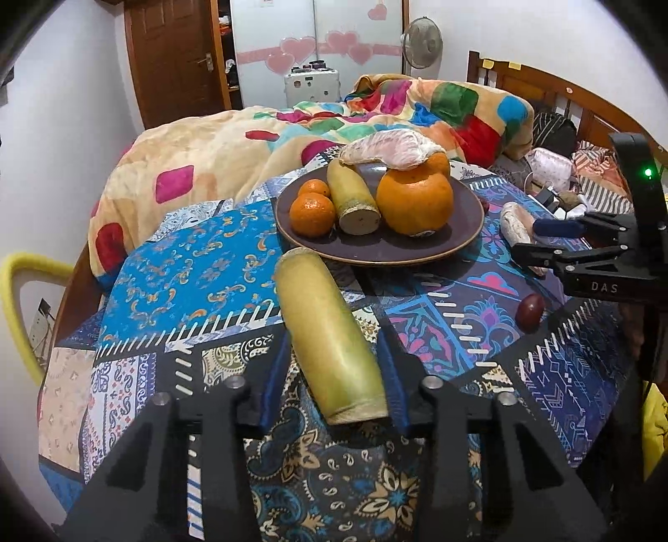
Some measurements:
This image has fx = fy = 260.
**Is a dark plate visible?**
Yep

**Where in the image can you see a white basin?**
I can't spot any white basin.

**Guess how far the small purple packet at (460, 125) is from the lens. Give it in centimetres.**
I can't answer that: there isn't a small purple packet in the photo.

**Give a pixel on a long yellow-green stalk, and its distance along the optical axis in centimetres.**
(326, 334), 11.4 cm

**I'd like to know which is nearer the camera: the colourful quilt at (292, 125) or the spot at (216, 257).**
The spot at (216, 257)

